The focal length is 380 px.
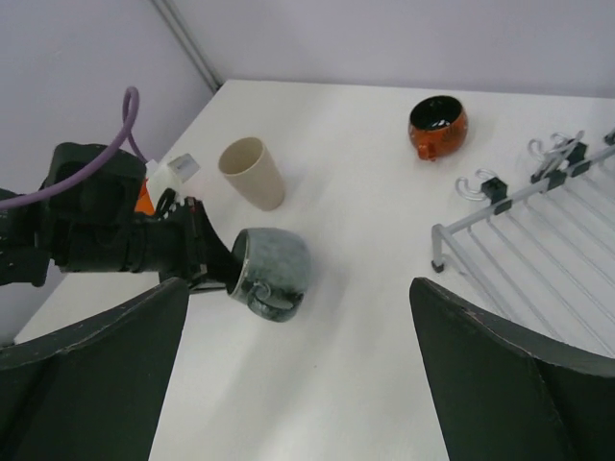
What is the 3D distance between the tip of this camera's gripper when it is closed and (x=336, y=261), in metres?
0.372

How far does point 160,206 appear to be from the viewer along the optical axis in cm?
41.8

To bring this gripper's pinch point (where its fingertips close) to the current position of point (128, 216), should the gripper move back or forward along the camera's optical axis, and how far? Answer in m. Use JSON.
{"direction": "forward", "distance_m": 0.189}

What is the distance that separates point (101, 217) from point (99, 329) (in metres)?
0.268

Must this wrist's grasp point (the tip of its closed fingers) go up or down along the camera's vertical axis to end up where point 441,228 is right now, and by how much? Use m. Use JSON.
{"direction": "up", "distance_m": 0.026}

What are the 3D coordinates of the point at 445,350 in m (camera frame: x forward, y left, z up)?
(0.114, -0.042, -0.035)

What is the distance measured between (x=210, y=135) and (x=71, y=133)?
10.38 inches

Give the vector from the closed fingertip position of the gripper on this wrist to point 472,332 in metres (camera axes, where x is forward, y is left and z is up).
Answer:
(-0.053, -0.046, -0.005)

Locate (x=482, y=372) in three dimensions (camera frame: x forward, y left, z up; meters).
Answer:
(0.090, -0.042, -0.034)

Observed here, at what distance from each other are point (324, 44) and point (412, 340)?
541mm

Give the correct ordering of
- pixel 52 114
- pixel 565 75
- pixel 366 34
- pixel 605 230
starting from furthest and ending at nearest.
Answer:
pixel 52 114 → pixel 366 34 → pixel 565 75 → pixel 605 230

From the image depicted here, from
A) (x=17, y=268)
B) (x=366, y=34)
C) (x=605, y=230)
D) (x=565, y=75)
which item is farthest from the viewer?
(x=366, y=34)

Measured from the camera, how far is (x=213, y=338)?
521mm

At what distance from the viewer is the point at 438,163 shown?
0.548 meters

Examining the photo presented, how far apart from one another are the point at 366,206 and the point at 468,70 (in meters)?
0.275

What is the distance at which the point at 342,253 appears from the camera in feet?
1.713

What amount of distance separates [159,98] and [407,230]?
65.2 cm

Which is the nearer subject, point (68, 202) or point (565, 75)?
point (68, 202)

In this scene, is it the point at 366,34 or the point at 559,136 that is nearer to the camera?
the point at 559,136

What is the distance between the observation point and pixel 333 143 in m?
0.652

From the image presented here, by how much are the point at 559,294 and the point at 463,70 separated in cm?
37.8

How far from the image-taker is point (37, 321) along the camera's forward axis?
2.227 ft

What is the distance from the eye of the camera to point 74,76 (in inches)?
27.52

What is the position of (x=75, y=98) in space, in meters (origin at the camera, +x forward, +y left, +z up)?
(0.709, 0.442, 0.258)

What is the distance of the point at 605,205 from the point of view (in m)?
0.428

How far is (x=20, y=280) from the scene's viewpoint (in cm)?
30.3

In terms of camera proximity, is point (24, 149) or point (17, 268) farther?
point (24, 149)
